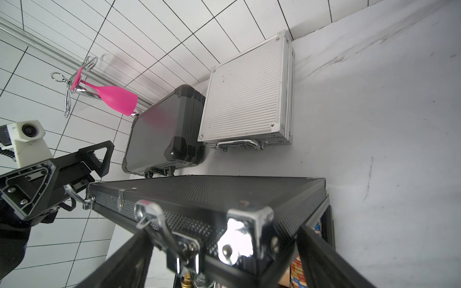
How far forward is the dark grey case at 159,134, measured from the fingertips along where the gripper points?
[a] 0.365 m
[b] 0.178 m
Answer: [a] 0.365 m
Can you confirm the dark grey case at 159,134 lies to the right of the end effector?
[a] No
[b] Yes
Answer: [a] No
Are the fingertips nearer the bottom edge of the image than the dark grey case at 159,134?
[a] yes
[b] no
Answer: [a] yes
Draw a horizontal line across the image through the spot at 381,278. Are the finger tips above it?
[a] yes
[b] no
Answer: [a] yes
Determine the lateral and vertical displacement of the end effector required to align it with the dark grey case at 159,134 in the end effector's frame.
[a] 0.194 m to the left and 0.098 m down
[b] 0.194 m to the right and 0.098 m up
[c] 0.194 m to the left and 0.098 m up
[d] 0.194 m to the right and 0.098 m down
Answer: [a] 0.194 m to the left and 0.098 m down
